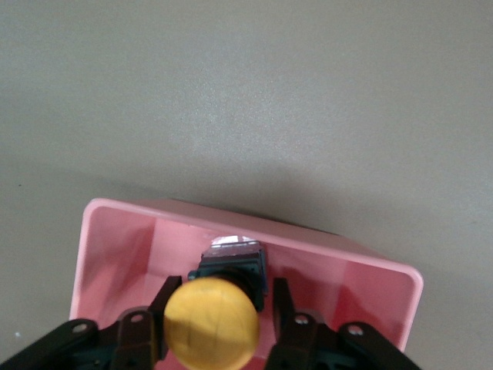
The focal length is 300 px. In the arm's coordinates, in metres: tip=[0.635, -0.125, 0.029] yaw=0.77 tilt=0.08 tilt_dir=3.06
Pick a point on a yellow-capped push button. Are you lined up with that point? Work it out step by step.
Yellow-capped push button: pixel (211, 321)
Going straight down, the gripper lands at: (228, 294)
Error right in the picture: about -0.001 m
Error up in the picture: about 0.011 m, after correcting for the viewing angle (in raw pixels, the point is below the landing spot)
Picture right, in the arm's axes = (cos(yaw), sin(yaw)) = (cos(0.77), sin(0.77)) = (0.718, 0.696)
Picture up, in the arm's axes = (-sin(yaw), cos(yaw)) = (-0.696, 0.718)
Move = error right * picture right + error up * picture up = -0.001 * (0.718, 0.696) + 0.011 * (-0.696, 0.718) = (-0.008, 0.007) m
New position = tip + move = (0.635, -0.125) + (-0.008, 0.007) = (0.627, -0.118) m
Distance to move = sqrt((-0.008)^2 + 0.007^2) = 0.011 m
Lined up (within 0.02 m)? 0.011 < 0.02, so yes
